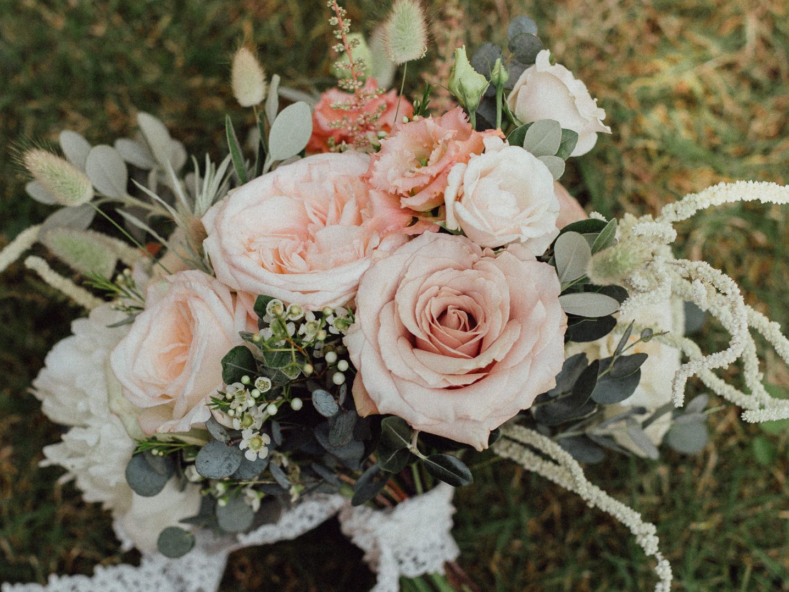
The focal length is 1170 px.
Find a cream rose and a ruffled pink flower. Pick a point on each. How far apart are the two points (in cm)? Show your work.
Cream rose: at (456, 336), depth ≈ 48.3 cm
Ruffled pink flower: at (303, 231), depth ≈ 50.9 cm
Difference across the image ≈ 8.0 cm
Depth difference = 50.9 - 48.3 = 2.6 cm
Total distance = √(difference across the image² + depth difference²) = √(8.0² + 2.6²) = 8.4 cm
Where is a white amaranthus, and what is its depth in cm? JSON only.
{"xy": [593, 496], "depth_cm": 57.9}
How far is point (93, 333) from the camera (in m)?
0.58
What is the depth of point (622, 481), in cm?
77.2
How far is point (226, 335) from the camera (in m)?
0.52
